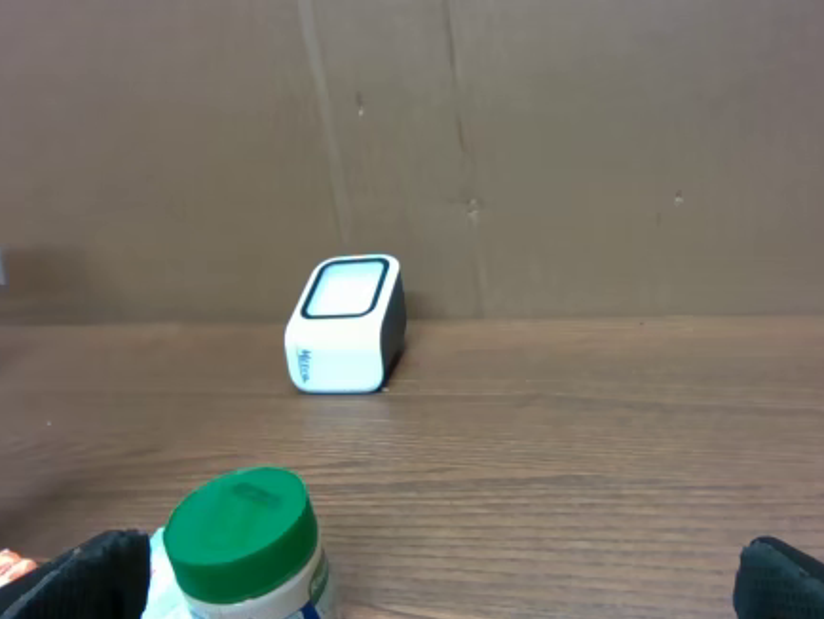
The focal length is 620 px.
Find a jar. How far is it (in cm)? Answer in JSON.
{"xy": [242, 534], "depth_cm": 26.7}
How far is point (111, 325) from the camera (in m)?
0.80
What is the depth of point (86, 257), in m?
0.78
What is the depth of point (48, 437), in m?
0.55
